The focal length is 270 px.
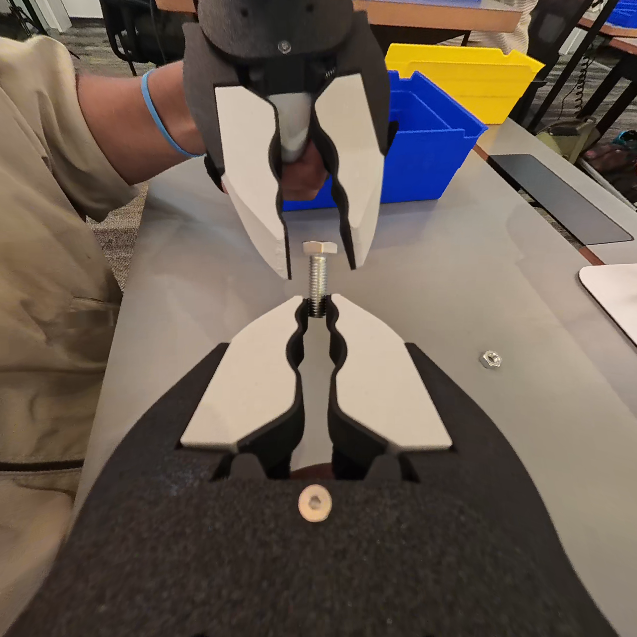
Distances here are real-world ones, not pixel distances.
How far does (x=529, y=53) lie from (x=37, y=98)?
1736 millimetres

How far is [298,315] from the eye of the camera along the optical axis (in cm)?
11.3

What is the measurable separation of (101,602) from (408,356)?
84 mm

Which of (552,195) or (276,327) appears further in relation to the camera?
(552,195)

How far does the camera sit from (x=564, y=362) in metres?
0.273

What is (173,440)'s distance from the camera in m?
0.063

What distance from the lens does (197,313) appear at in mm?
275

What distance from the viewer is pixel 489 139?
558mm

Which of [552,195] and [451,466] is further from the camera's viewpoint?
[552,195]

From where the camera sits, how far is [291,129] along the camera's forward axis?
0.159 metres

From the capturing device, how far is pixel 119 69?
8.401ft

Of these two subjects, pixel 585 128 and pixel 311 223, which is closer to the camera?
pixel 311 223

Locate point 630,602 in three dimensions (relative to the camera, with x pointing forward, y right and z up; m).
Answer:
(0.175, 0.204, -0.186)

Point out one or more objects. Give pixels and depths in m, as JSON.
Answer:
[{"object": "hex bolt", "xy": [318, 275], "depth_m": 0.128}]

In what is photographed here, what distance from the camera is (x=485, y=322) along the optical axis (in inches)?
11.60

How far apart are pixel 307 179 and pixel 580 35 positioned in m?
5.000

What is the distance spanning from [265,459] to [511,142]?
2.494 ft

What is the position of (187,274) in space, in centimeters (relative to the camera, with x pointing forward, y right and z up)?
(30.2, -14.8, 5.0)
